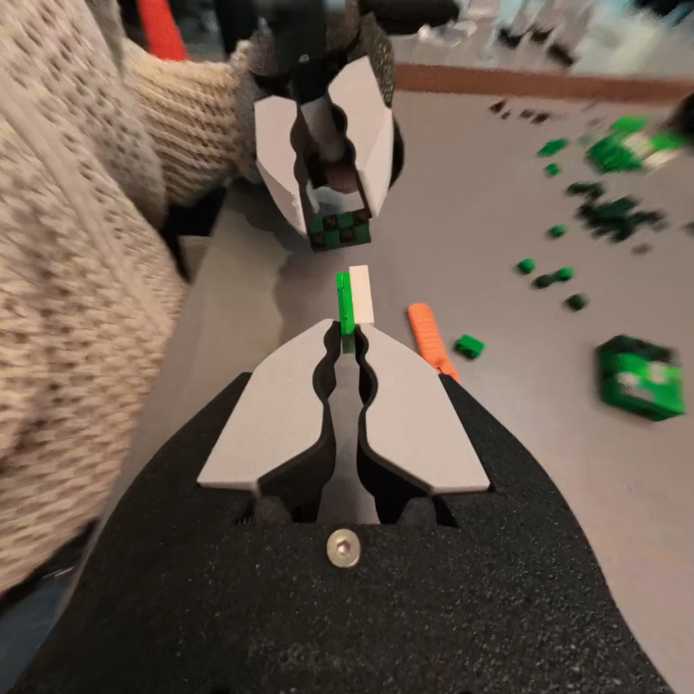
What's the depth of the orange brick separator at column 430, row 338 in this frame, in millimetres? Digits only. 205
Which one is less deep in the scene, the spot at pixel column 303, row 320 or the spot at pixel column 1, row 100? spot at pixel column 1, row 100
how far the spot at pixel column 251, row 257 from the orange brick separator at column 430, row 338
Answer in millimetres. Digits only. 162
What is the distance between the spot at pixel column 1, row 100 and the spot at pixel column 59, row 679, measured point to point, in millimetres? Digits only. 168
